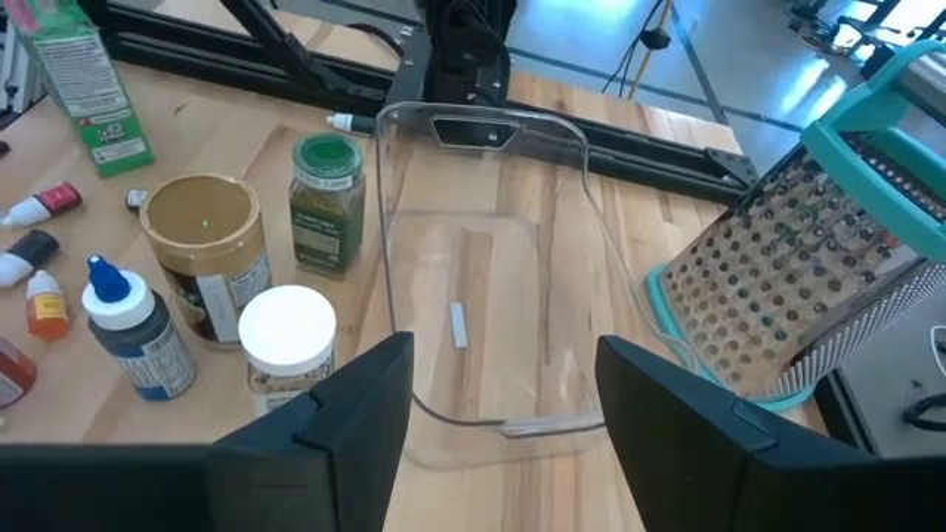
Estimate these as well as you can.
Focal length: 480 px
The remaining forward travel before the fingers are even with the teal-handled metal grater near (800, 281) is 7.9 in.
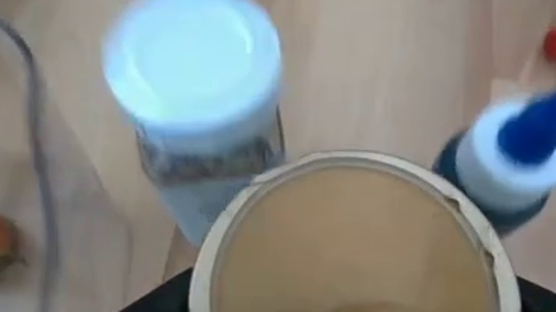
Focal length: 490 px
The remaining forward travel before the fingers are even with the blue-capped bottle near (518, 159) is 1.1 in.
